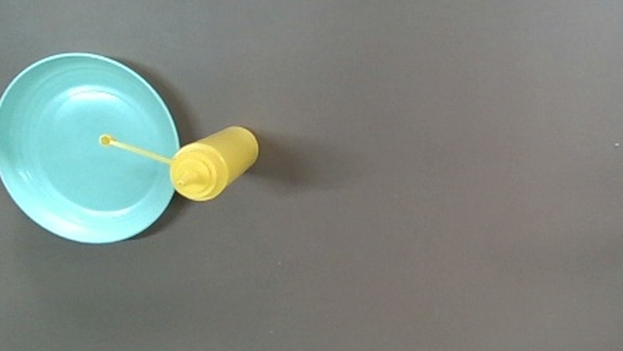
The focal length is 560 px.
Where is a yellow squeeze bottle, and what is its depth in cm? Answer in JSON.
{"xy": [211, 162], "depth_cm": 44.8}
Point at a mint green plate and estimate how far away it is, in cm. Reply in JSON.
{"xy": [90, 191], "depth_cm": 60.0}
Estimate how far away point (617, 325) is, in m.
0.62
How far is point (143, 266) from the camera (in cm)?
62.2
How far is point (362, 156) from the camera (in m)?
0.59
